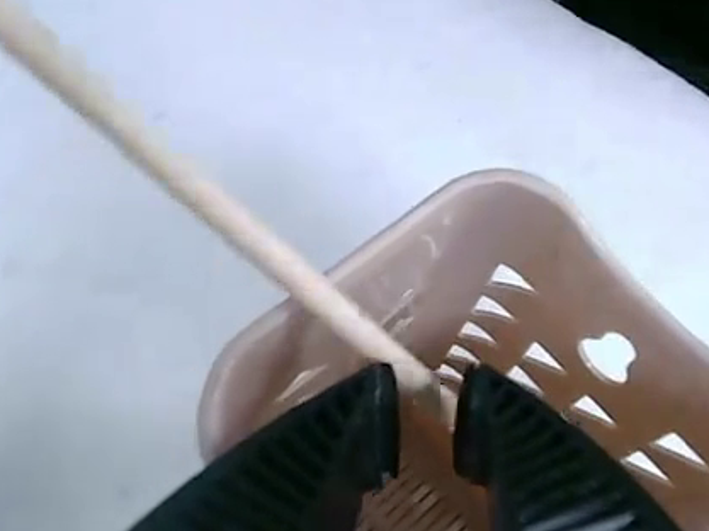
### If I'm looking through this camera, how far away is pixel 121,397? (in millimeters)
248

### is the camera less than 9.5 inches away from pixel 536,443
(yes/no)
yes

